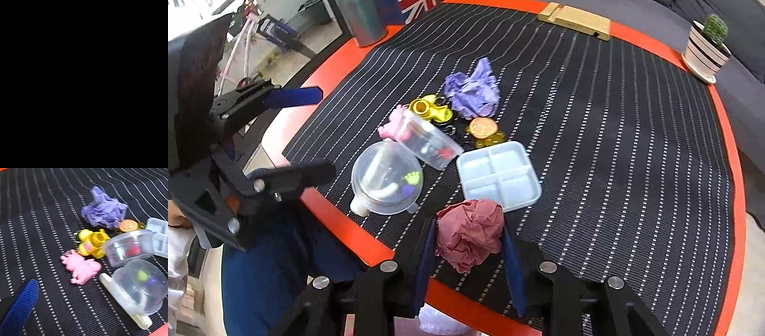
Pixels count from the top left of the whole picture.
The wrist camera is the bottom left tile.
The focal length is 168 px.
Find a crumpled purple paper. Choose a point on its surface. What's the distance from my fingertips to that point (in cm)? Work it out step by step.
Where the fingertips would meet: pixel (107, 276), depth ≈ 13.1 cm
Crumpled purple paper: pixel (104, 210), depth ≈ 21.3 cm
Forward = object depth − fingertip depth = 21.3 − 13.1 = 8.2 cm
Right of the fingertips ≈ -0.4 cm
Down from the fingertips ≈ -6.4 cm
Total distance = √(forward² + right² + down²) = √(8.2² + (-0.4)² + (-6.4)²) = 10.4 cm
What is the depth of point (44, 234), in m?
0.224
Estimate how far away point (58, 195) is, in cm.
27.7
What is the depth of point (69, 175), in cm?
32.3
